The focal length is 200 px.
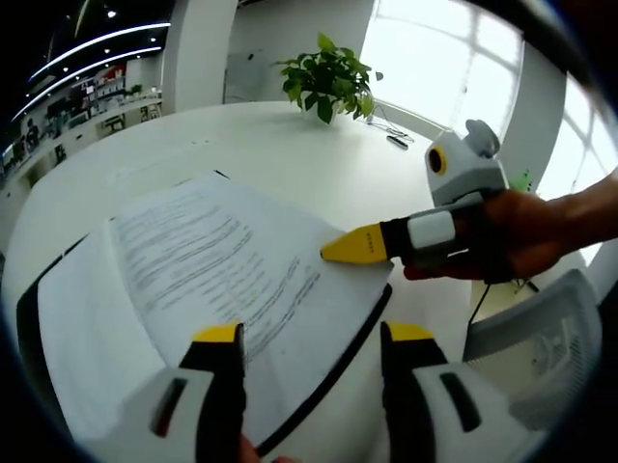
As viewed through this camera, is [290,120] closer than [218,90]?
Yes

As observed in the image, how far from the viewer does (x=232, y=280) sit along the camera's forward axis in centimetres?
16.3

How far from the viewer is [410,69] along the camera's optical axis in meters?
1.465

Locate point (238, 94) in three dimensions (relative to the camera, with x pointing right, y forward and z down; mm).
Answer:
(-1161, 2580, -2216)

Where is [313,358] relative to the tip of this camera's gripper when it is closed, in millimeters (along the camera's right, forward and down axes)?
(-2, 10, 32)

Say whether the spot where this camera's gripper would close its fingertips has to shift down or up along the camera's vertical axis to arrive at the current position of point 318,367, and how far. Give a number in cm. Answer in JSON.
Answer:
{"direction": "down", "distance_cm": 3.8}

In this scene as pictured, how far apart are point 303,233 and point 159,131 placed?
2.094 feet

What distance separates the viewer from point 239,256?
7.24 inches

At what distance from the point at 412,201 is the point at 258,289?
338mm

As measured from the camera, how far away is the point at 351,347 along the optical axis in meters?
0.146

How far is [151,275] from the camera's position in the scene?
0.143 m

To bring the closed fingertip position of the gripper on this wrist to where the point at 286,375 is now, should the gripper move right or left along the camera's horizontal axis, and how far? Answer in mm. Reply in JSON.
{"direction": "left", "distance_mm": 21}

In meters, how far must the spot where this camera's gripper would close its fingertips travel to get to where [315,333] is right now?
0.031

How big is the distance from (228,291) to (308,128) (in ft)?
2.023

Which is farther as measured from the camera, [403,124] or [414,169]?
[403,124]

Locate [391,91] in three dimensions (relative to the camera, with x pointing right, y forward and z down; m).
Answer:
(0.888, 1.731, -1.556)

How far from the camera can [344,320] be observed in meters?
0.151

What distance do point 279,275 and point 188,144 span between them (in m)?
0.424

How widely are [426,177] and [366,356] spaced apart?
540 mm

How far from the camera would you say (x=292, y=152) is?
1.385ft

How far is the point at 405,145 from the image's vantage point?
73.4cm

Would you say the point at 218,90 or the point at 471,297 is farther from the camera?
the point at 218,90

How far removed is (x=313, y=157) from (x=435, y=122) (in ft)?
6.838

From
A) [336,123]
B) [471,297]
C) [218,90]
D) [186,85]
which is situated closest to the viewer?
[471,297]

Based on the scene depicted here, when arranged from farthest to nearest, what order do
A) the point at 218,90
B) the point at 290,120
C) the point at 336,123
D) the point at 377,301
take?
the point at 218,90 > the point at 336,123 > the point at 290,120 > the point at 377,301

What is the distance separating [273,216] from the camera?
0.238 metres

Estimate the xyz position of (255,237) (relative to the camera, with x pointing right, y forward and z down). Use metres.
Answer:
(-0.058, 0.206, 0.006)
